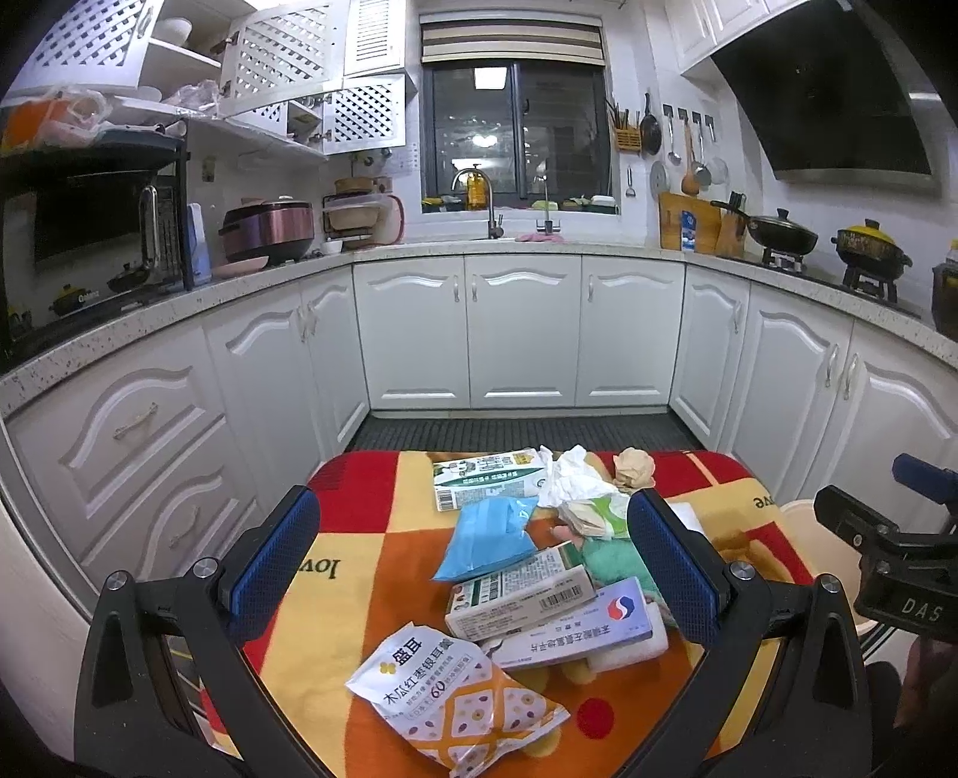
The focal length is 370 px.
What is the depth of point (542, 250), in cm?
128.9
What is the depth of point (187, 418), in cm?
51.2
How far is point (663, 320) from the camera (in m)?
1.375
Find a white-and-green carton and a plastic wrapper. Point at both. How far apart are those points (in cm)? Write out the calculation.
White-and-green carton: at (514, 474), depth: about 36.6 cm
Plastic wrapper: at (434, 687), depth: about 17.9 cm
Gap across the image: about 12.4 cm
Depth gap = 36.6 - 17.9 = 18.7 cm
Straight-line distance = sqrt(gap across the image^2 + depth gap^2) = sqrt(12.4^2 + 18.7^2) = 22.4 cm
